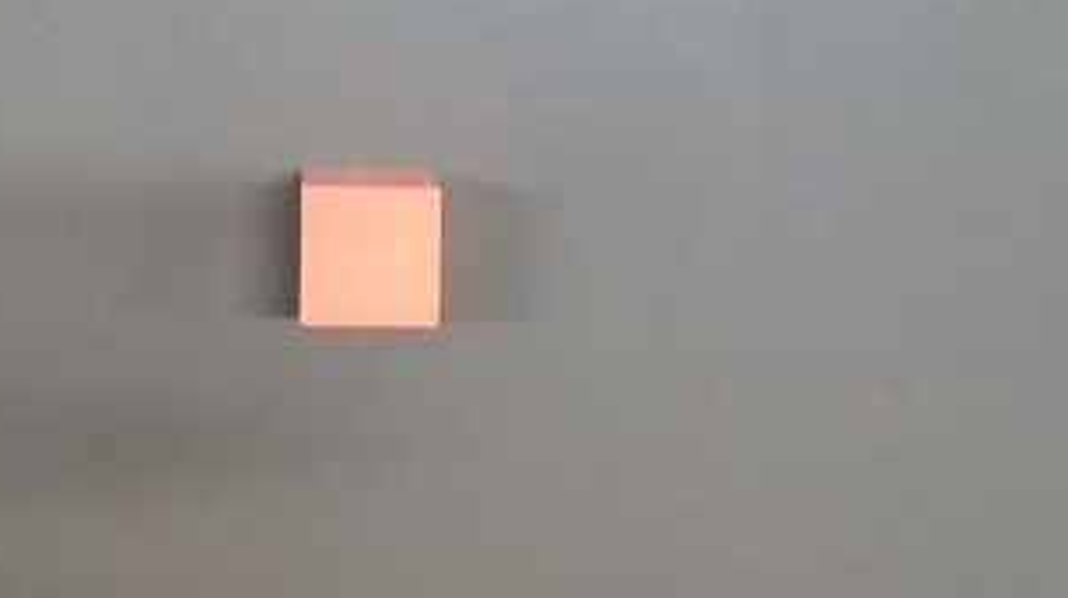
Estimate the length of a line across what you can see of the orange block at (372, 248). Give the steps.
Actual span ≈ 5.8 cm
Opposite edges: (302, 248), (439, 248)
Span in the image = 439 - 302 = 137 px
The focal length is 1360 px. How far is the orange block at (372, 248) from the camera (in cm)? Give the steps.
Depth = focal length × actual span / span in the image = 1360 × 5.8 / 137 = 57.6 cm
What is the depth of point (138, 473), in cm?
67.0
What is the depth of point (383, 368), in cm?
65.5
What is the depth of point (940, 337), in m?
0.648
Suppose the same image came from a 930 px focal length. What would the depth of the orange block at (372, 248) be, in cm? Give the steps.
Depth = focal length × actual span / span in the image = 930 × 5.8 / 137 = 39.4 cm
